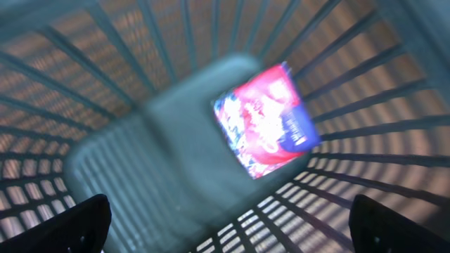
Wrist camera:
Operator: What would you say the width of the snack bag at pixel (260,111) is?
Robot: 119 millimeters
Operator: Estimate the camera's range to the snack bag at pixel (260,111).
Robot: 319 millimeters
